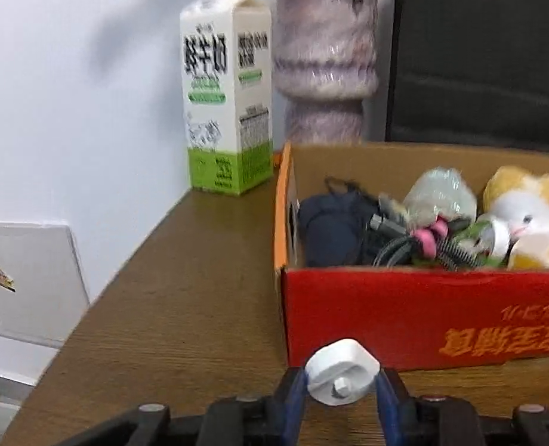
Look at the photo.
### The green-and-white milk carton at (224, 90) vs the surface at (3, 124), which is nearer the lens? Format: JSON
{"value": "green-and-white milk carton at (224, 90)"}

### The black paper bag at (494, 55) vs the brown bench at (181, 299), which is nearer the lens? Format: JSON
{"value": "brown bench"}

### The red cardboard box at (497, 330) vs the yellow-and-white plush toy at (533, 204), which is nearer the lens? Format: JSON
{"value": "red cardboard box"}

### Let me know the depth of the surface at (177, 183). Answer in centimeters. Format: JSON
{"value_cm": 72.7}

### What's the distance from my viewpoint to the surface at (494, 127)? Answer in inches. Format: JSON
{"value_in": 19.1}

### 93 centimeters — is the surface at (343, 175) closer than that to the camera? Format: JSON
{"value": true}

